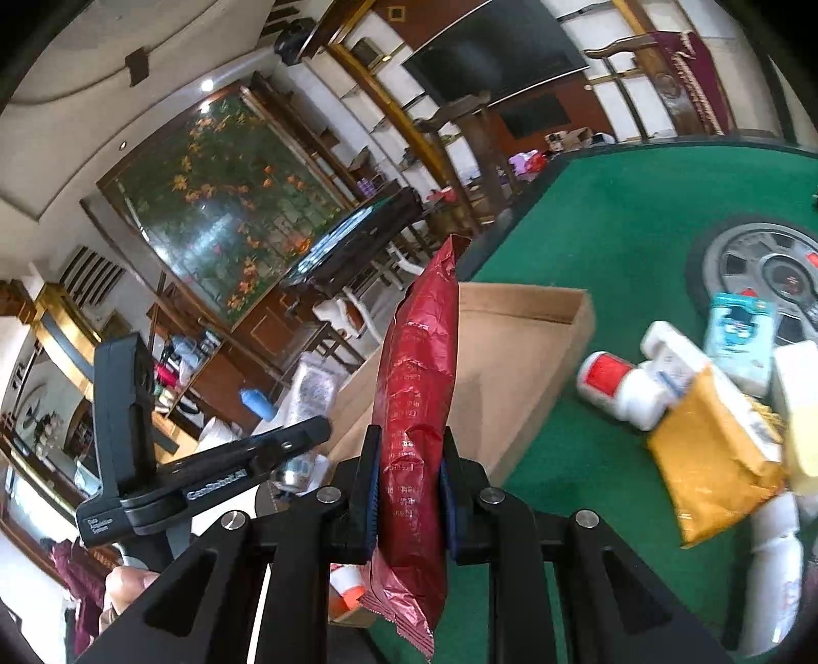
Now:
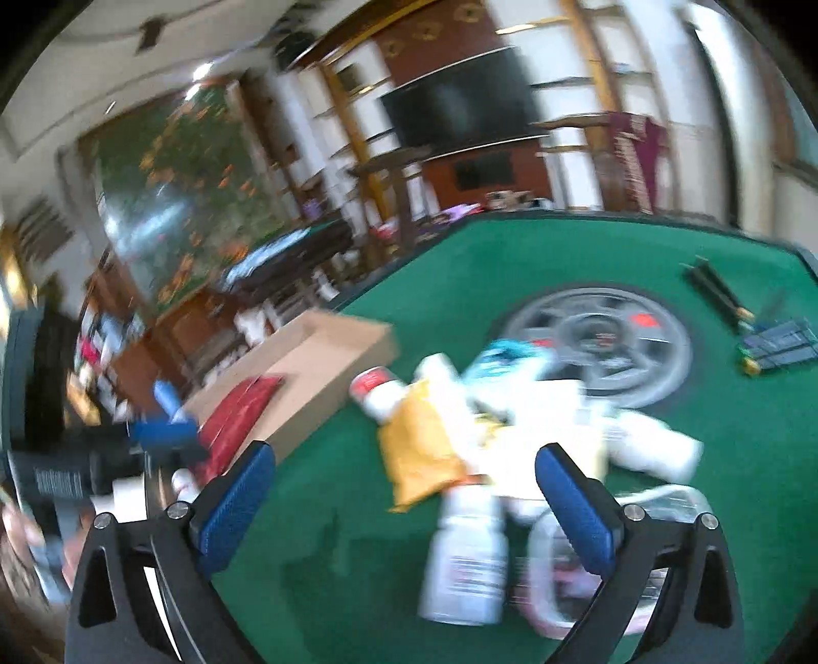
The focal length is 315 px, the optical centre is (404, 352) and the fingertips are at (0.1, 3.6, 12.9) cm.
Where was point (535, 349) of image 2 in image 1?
[761, 303]
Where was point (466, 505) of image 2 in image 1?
[786, 521]
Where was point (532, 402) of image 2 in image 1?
[803, 375]
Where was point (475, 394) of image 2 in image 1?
[728, 370]
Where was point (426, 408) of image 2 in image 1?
[718, 404]
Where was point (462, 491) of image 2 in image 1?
[779, 504]
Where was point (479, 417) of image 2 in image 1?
[750, 402]
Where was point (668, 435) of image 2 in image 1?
out of view
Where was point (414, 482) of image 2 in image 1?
[712, 507]
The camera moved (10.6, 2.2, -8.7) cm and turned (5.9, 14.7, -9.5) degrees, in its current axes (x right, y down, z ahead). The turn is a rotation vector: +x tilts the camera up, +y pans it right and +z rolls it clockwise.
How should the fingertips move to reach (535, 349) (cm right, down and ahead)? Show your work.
Same point in image 1: (761, 303)
Lens distortion: too large to triangulate
Depth ≈ 25.2 cm
Right of the camera ≈ 11.1 cm
Down from the camera ≈ -0.3 cm
From the fingertips = (right, down, depth) - fingertips = (11.1, -0.3, 25.2) - (0.1, 3.6, 12.9) = (11.0, -3.9, 12.3) cm
Would the fingertips close on that exact spot? no
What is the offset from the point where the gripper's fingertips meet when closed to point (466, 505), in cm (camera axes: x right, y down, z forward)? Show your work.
Same point in image 1: (786, 521)
Lens distortion: too large to triangulate
Depth ≈ 15.7 cm
Right of the camera ≈ 3.4 cm
Down from the camera ≈ 8.5 cm
From the fingertips = (right, down, depth) - fingertips = (3.4, 8.5, 15.7) - (0.1, 3.6, 12.9) = (3.3, 4.9, 2.8) cm
Would the fingertips close on that exact spot? no
